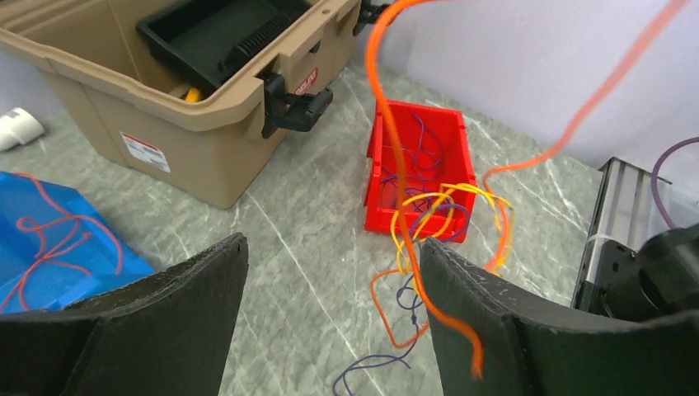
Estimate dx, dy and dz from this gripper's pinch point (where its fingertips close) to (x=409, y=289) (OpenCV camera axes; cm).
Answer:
(7.5, 8.4, 25.5)

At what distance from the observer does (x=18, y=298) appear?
33.9cm

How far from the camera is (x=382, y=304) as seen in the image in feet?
1.277

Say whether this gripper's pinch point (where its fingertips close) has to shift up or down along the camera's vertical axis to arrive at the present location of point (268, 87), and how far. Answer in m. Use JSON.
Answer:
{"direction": "up", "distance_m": 0.126}

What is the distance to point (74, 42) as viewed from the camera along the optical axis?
14.69 inches

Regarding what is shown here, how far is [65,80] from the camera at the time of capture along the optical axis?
0.340m

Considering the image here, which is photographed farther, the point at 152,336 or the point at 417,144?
the point at 417,144

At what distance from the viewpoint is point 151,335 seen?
7.6 cm

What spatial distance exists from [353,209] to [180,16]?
35.0 cm

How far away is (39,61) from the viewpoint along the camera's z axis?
0.311 meters

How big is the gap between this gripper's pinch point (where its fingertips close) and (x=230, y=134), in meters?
0.233

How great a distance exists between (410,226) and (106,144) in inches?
14.65

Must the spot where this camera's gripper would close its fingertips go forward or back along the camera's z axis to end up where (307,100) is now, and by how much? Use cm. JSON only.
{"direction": "forward", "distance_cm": 21.7}

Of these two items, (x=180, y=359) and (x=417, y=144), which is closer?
(x=180, y=359)

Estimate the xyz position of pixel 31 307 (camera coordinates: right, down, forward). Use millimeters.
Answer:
(-303, 102, 337)

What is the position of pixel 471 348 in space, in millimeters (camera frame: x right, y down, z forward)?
(30, 37, 88)

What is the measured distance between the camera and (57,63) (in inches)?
12.01

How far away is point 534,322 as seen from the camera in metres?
0.063

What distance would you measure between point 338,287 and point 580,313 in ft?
1.098

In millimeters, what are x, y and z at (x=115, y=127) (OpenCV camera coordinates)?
(-248, -77, 375)

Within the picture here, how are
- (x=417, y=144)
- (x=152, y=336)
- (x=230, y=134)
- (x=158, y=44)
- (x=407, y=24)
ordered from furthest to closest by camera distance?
(x=407, y=24), (x=417, y=144), (x=158, y=44), (x=230, y=134), (x=152, y=336)

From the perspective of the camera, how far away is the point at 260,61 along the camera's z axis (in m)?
0.338

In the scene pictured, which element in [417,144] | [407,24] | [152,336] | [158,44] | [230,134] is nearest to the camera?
[152,336]

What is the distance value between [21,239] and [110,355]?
381 mm

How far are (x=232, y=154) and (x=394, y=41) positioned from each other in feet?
1.467

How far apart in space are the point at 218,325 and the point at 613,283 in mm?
472

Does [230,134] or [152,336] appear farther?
[230,134]
